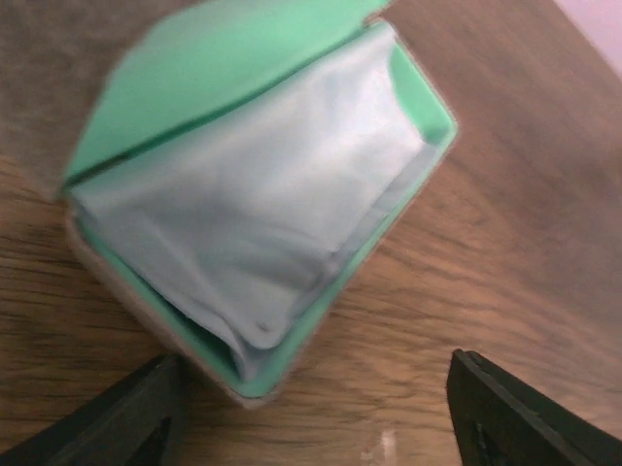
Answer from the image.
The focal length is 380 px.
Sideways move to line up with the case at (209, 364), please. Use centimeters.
2.6 cm left
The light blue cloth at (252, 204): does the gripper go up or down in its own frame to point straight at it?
up
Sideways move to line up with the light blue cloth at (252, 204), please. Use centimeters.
1.9 cm left
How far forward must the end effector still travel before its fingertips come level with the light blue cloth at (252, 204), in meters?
0.035 m
